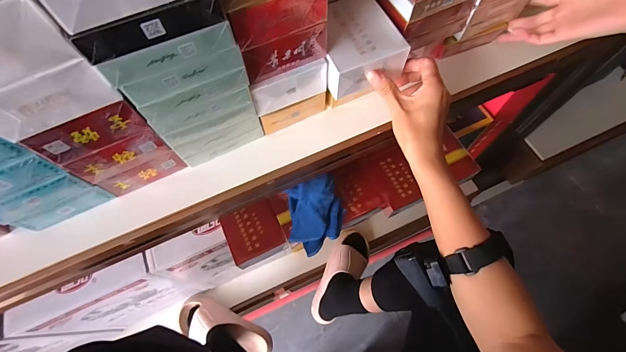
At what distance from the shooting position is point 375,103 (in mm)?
411

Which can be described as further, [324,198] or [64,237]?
[64,237]

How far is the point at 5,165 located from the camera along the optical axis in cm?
26.5

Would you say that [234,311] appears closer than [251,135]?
No

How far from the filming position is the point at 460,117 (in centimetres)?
63.5

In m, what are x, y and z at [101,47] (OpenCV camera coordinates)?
(-0.145, -0.088, 0.215)

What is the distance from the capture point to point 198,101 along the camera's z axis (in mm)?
300

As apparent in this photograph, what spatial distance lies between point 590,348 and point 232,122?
1644mm

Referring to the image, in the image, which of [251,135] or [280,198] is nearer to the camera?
[251,135]

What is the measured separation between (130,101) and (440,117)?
307mm

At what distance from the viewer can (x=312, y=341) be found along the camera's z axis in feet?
3.115

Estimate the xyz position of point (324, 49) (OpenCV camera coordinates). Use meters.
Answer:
(0.013, -0.137, 0.340)

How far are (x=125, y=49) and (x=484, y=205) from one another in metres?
1.196

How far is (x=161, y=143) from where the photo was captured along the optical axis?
0.334 meters

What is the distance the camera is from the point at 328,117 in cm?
42.6

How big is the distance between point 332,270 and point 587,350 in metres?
1.189

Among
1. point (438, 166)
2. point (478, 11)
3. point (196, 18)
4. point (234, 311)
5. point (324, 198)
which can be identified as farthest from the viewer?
point (234, 311)

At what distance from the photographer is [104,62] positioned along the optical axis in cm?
22.7

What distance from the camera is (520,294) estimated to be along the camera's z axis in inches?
12.30

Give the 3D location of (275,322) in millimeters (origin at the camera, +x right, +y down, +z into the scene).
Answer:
(-118, 458, 979)

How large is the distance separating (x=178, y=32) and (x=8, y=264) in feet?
2.135

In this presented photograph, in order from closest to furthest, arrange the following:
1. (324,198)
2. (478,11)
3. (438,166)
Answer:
(438,166) → (478,11) → (324,198)

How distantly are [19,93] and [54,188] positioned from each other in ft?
0.430
